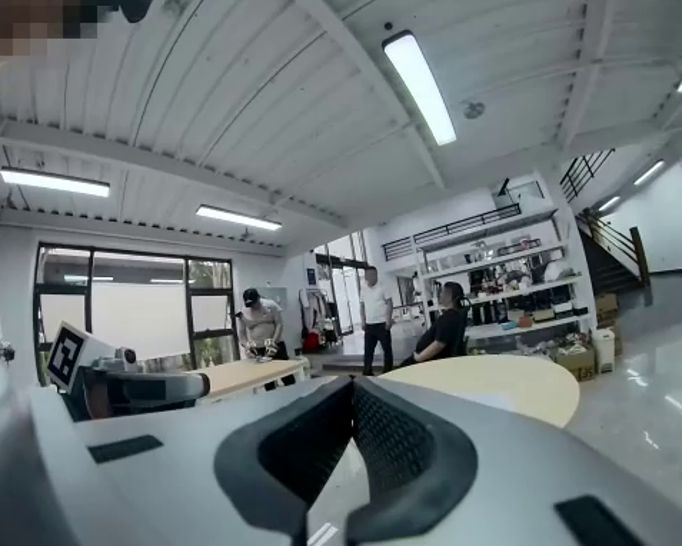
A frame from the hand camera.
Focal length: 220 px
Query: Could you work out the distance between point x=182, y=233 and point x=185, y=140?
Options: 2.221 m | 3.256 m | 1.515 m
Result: 2.221 m
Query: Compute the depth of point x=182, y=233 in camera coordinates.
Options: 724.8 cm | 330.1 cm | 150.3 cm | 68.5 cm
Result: 330.1 cm
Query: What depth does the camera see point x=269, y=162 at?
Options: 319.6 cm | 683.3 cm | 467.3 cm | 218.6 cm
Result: 218.6 cm
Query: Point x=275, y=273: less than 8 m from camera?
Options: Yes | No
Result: Yes
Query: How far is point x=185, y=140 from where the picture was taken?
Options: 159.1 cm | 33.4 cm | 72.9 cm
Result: 159.1 cm
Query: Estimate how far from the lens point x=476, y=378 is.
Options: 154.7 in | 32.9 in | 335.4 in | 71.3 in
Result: 32.9 in
